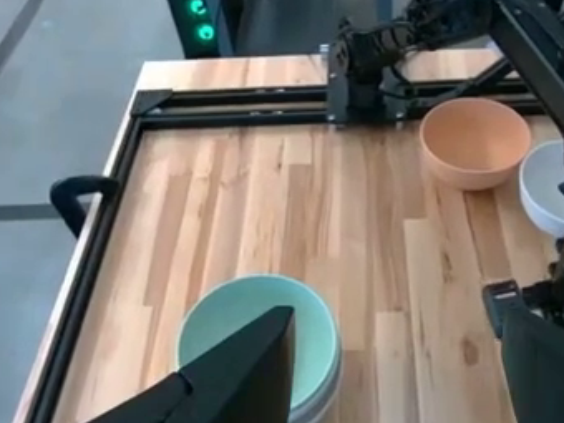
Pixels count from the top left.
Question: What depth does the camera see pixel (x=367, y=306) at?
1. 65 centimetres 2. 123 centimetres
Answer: 1

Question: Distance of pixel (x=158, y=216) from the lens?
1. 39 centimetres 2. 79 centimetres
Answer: 2

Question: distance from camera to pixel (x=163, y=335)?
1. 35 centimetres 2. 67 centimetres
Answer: 2

